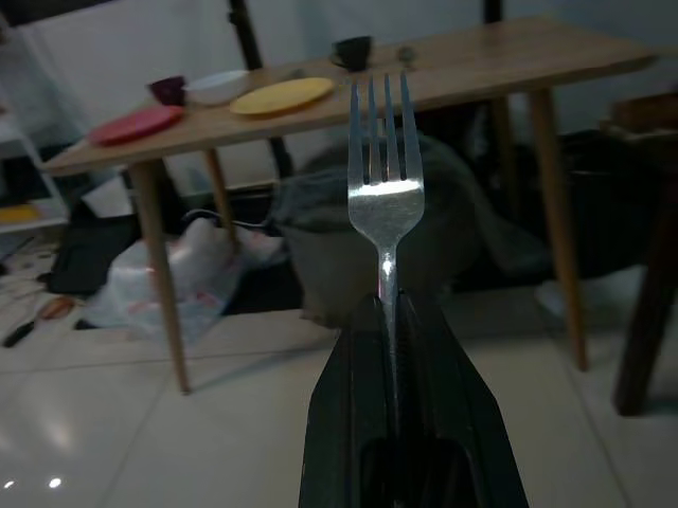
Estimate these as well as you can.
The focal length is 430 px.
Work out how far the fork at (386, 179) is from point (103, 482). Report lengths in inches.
It's about 44.7 inches.

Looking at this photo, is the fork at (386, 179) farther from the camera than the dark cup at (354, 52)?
no

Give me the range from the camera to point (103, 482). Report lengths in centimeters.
About 95.4 centimeters from the camera.

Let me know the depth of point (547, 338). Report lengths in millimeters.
Point (547, 338) sits about 1023 millimeters away.

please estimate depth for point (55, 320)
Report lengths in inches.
60.8 inches or so.

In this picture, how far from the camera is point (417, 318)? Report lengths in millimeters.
The depth is 88 millimeters.

